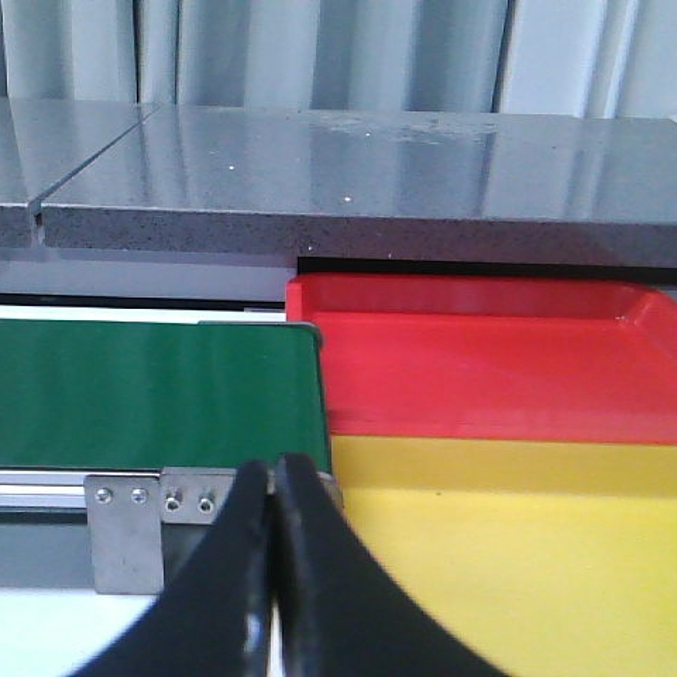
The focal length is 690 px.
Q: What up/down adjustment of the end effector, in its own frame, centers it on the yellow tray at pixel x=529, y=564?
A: It's 16.7 centimeters down in the gripper's frame.
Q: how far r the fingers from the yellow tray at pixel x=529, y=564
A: About 28.2 centimeters straight-line.
